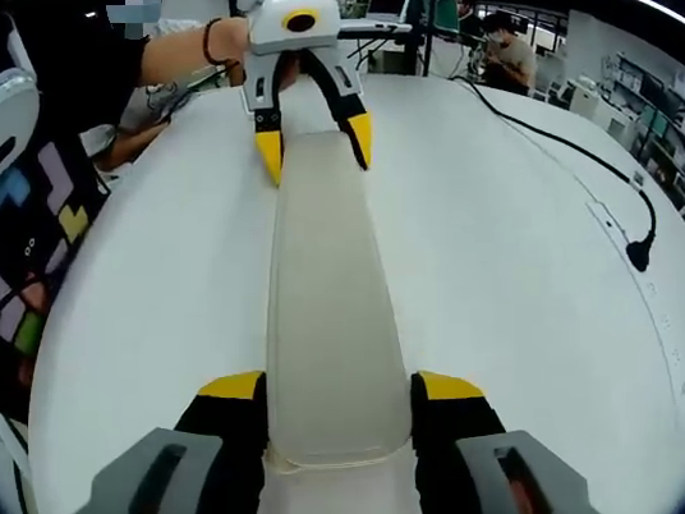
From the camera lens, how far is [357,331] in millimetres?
108

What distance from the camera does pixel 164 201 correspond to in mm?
212

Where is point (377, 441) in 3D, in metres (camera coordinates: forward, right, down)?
(0.078, 0.012, 0.065)

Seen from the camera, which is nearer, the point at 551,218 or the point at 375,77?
the point at 551,218

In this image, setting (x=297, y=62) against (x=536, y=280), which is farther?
(x=297, y=62)

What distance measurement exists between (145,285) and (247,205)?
0.102m

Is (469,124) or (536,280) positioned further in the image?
(469,124)

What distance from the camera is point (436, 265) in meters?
0.165

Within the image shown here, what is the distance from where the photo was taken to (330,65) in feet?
0.662

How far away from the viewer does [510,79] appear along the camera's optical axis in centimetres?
136.6

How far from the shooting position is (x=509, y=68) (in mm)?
1315

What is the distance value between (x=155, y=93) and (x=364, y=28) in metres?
0.560

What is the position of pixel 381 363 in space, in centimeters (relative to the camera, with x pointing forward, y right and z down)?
(9.9, 1.5, 4.2)

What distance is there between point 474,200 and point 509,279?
0.266ft

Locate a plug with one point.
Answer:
(637,252)

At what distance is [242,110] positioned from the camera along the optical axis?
0.348 metres

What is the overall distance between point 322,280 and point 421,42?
70.9 cm

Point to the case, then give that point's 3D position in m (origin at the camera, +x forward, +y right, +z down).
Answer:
(326, 293), at (0.119, -0.007, 0.016)

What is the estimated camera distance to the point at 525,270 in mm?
160
